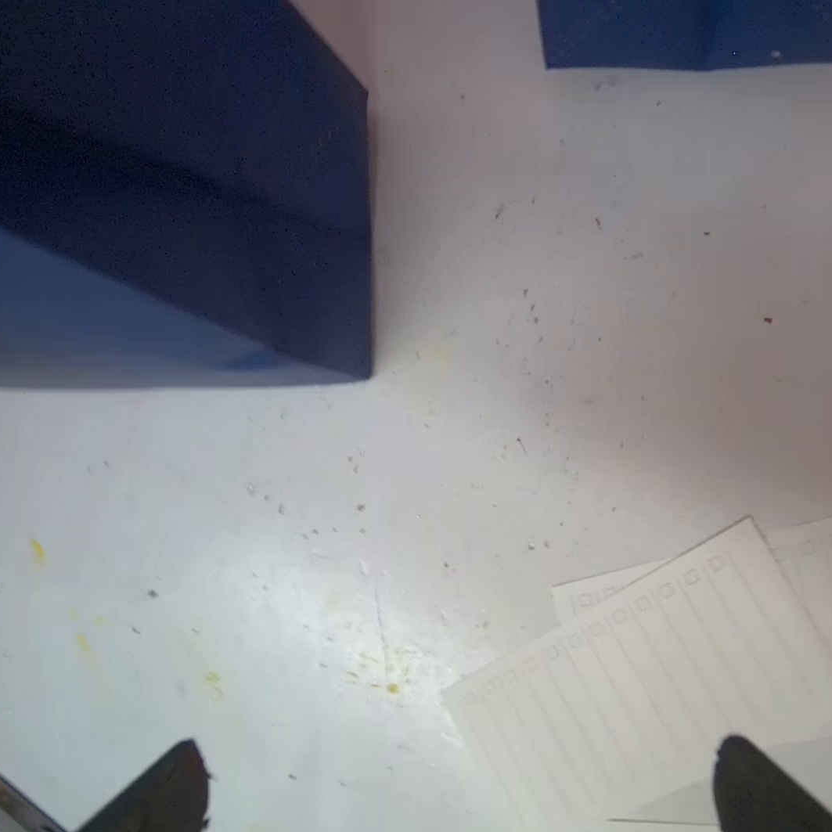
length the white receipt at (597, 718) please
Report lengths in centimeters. At its longest, the white receipt at (597, 718) measures roughly 13.9 cm.
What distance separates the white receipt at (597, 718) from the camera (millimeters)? The white receipt at (597, 718) is at a depth of 211 mm.
